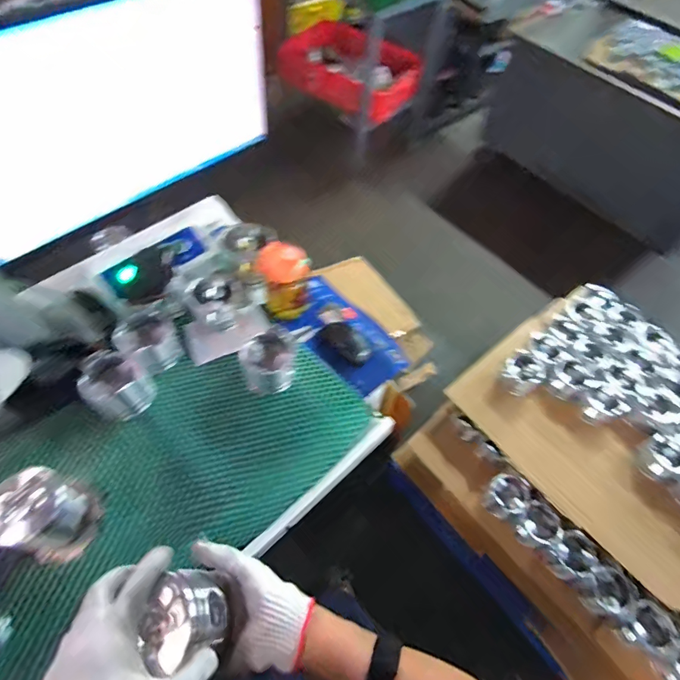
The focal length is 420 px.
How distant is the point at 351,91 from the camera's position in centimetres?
215.4

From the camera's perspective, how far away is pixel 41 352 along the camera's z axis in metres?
0.717

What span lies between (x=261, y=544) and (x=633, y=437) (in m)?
0.987

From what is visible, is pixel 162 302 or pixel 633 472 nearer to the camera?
pixel 162 302

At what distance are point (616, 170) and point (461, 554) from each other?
1.844 meters

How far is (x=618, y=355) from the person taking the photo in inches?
47.67

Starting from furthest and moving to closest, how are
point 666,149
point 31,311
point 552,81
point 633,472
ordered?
1. point 552,81
2. point 666,149
3. point 633,472
4. point 31,311

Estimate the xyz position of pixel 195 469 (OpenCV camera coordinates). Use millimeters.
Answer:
(-249, 223, 726)

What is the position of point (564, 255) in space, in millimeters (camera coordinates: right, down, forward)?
(1139, -430, 2133)

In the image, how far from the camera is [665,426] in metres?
1.091

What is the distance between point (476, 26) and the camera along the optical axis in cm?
213.2

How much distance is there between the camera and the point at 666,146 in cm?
182.4

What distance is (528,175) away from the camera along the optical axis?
209.4cm

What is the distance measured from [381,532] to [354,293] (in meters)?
0.989

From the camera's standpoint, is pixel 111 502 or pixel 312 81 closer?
pixel 111 502

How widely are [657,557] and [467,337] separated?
4.298 ft

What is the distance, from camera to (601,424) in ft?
3.697

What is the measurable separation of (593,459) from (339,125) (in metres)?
1.852

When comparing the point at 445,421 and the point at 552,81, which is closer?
the point at 445,421

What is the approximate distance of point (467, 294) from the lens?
7.216 ft

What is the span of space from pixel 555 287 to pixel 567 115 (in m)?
0.809

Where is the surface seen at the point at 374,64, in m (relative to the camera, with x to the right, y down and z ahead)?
(0.170, -1.345, 2.056)

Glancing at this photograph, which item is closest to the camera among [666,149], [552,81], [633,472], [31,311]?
[31,311]
